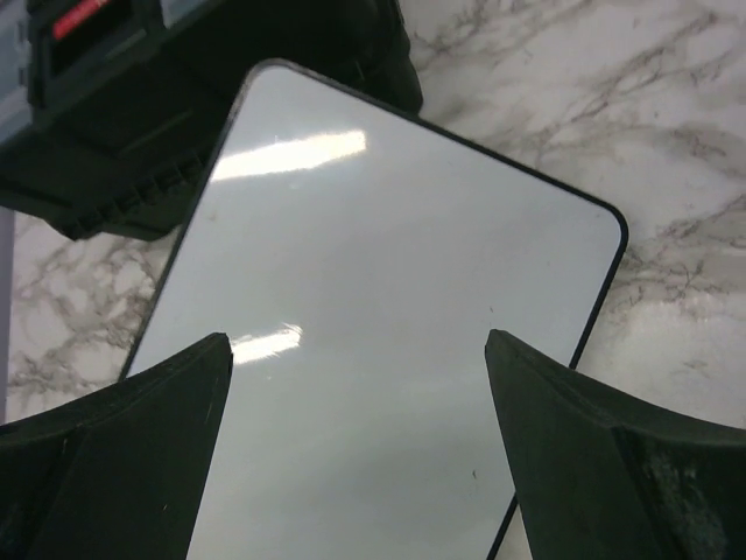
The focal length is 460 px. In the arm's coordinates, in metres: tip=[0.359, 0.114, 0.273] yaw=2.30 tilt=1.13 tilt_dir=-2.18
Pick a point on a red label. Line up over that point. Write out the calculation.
Red label: pixel (61, 28)
Spot straight below the gripper: (503, 363)
Offset right in the picture ≈ -0.297 m
Offset up in the picture ≈ 0.268 m
Picture right, in the arm's axes = (cos(yaw), sin(yaw)) = (cos(2.30), sin(2.30)) = (-0.666, 0.746)
Picture up, in the arm's axes = (-sin(yaw), cos(yaw)) = (-0.746, -0.666)
Move = offset right * picture right + offset up * picture up = -0.297 * (-0.666, 0.746) + 0.268 * (-0.746, -0.666) = (-0.002, -0.400) m
New position = tip + move = (0.359, 0.114) + (-0.002, -0.400) = (0.357, -0.286) m
Distance to move = sqrt((-0.002)^2 + (-0.400)^2) = 0.400 m
Lined up before the move (within 0.02 m)? 0.400 >= 0.02, so no
